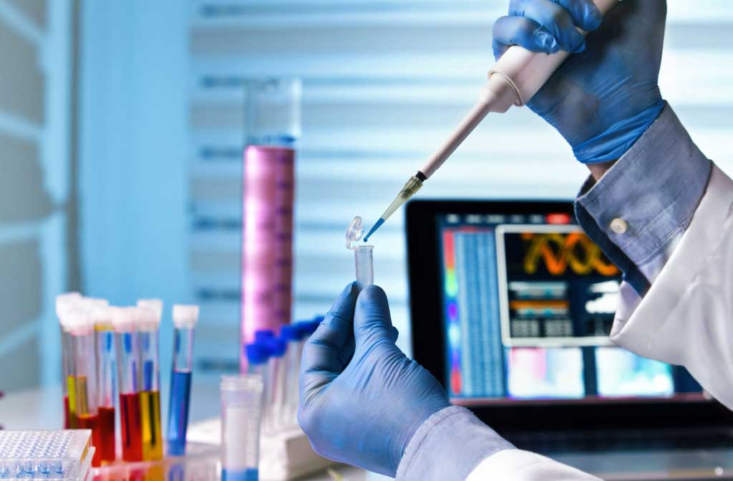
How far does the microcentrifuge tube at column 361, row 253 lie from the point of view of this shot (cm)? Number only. 79.7
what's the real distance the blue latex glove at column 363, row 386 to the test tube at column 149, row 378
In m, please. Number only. 0.216
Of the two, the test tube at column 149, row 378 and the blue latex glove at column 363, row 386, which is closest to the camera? blue latex glove
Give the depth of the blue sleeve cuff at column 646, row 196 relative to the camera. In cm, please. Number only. 88.2
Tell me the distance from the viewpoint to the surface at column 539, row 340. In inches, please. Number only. 44.6
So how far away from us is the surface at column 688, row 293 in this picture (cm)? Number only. 86.6
